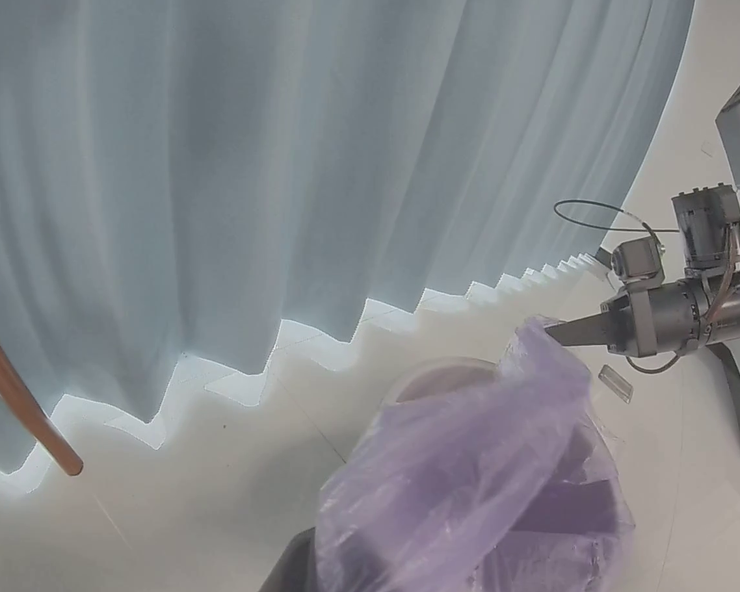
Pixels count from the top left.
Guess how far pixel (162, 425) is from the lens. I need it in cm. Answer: 42.1 cm.
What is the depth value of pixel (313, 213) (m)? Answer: 0.537 m.
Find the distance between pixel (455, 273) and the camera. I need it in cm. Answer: 90.2 cm.
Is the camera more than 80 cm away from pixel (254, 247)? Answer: No.
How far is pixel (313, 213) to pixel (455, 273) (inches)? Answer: 19.2 in.
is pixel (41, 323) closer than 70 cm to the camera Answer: Yes.
